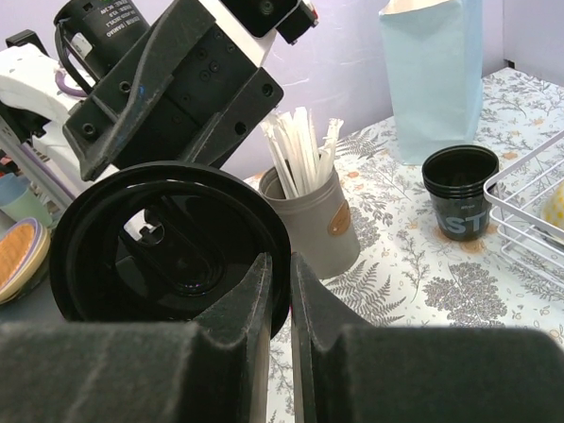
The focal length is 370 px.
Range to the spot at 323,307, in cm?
9.0 centimeters
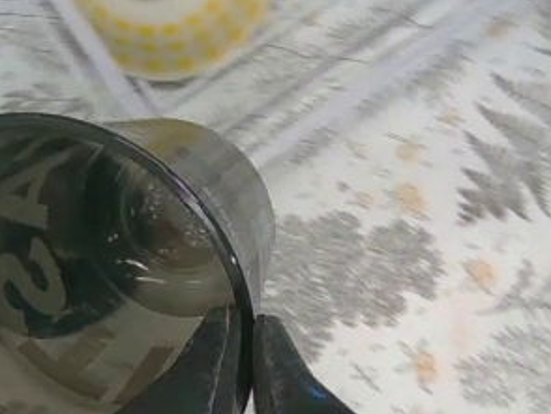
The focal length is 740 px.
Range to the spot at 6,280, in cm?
18.8 centimeters
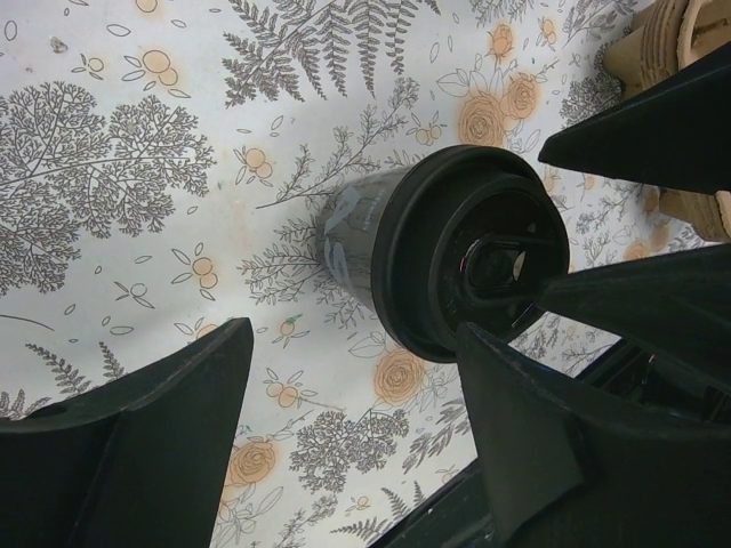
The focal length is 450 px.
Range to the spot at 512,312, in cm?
18.2 centimeters
